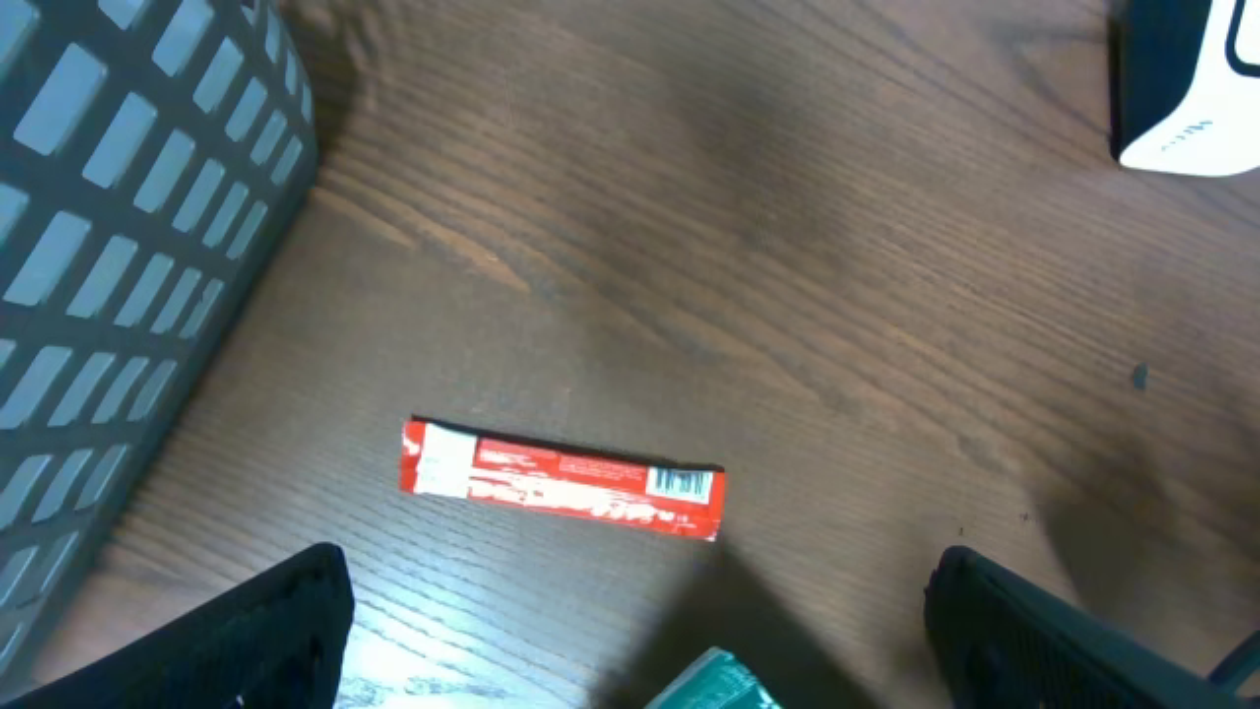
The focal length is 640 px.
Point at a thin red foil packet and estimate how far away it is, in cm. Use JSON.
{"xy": [662, 495], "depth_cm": 31.9}
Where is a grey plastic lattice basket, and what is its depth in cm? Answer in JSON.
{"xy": [160, 134], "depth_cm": 19.4}
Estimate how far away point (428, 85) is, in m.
0.337
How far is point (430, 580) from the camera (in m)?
0.305
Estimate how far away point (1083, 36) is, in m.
0.388
